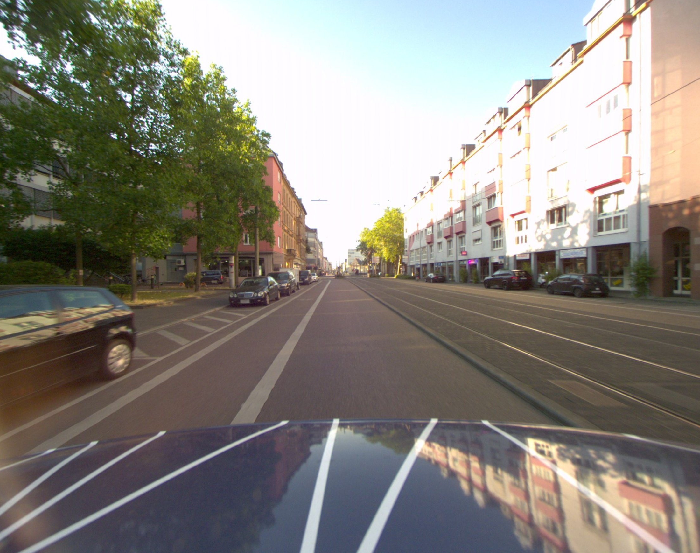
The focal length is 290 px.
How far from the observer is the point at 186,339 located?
7403 millimetres

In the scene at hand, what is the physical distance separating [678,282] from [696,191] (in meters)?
5.10

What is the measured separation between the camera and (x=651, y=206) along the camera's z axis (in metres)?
16.3

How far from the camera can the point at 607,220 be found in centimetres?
1923

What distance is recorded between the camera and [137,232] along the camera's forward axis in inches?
479

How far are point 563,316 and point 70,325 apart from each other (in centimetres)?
1123

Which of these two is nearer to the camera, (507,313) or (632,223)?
(507,313)

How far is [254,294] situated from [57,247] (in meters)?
14.4

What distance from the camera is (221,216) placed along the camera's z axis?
727 inches

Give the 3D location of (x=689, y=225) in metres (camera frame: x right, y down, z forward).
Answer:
(16.08, -2.42, 14.62)

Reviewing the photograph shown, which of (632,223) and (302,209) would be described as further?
(302,209)

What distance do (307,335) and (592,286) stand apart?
1824 cm

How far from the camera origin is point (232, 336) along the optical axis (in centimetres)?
767

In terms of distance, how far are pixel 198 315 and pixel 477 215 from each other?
3323 cm

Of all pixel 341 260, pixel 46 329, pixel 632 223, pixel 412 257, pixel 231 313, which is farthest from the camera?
pixel 341 260

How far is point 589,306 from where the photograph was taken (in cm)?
1197

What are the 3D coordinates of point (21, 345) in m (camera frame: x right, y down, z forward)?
(-3.65, 0.77, 3.04)

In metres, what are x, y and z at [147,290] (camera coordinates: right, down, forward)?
(-16.92, 1.12, 23.23)

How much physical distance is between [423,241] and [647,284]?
40.9m

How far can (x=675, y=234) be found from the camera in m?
16.5

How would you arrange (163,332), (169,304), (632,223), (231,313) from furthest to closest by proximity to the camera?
(632,223), (169,304), (231,313), (163,332)

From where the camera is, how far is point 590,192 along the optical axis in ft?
65.4

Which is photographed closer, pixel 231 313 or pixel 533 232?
pixel 231 313
